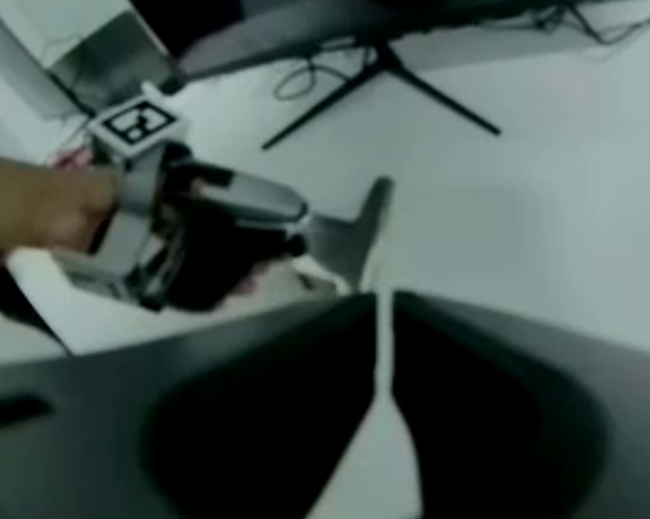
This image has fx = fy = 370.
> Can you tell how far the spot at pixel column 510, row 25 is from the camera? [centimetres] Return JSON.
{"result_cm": 39.2}
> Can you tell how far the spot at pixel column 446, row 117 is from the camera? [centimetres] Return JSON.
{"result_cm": 37.0}
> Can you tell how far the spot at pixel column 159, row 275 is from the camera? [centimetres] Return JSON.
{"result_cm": 29.1}
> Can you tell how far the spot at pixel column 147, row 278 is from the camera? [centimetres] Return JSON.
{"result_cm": 27.8}
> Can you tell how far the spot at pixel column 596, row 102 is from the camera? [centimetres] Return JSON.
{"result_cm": 27.7}
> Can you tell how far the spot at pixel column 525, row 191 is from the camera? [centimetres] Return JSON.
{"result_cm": 28.4}
